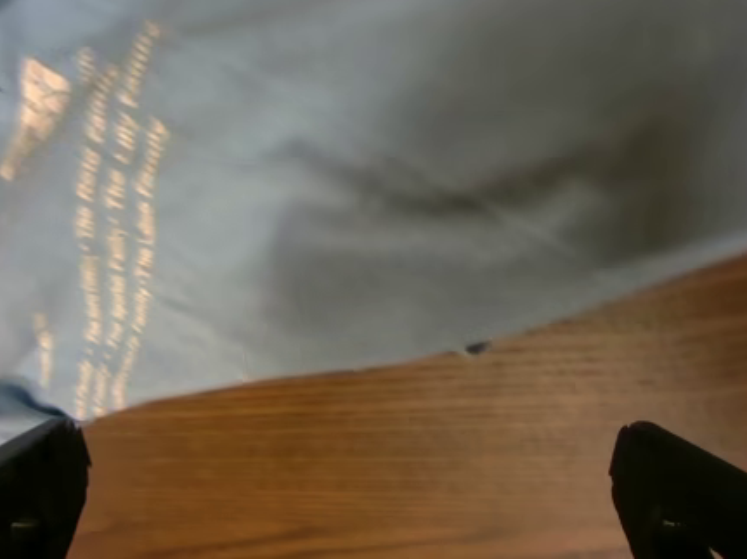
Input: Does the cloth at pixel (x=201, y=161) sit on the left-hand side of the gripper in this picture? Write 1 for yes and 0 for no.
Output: 1
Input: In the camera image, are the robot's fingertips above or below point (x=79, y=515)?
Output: above
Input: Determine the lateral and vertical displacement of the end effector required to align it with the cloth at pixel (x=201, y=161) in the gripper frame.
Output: 4.4 centimeters to the left; 2.4 centimeters up
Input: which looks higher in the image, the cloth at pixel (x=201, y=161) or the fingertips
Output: the cloth at pixel (x=201, y=161)
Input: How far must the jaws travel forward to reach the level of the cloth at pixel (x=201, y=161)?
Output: 9.0 centimeters
